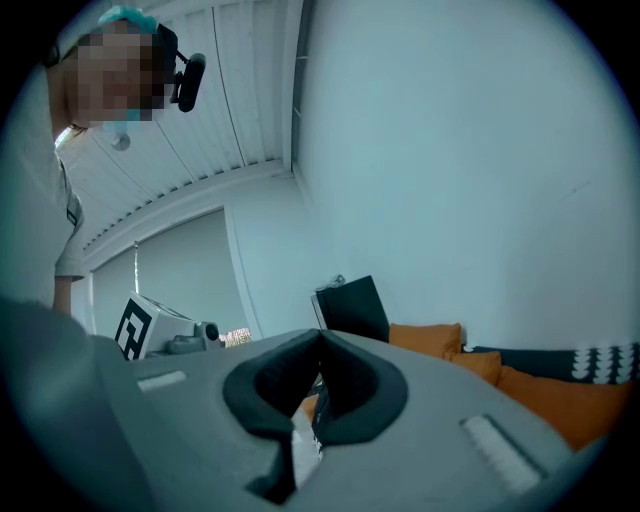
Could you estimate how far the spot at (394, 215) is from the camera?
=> 664 millimetres
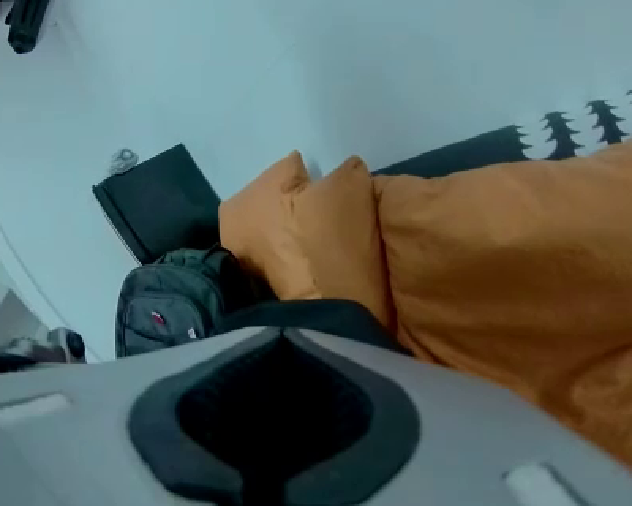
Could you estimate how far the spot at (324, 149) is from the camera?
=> 491 millimetres
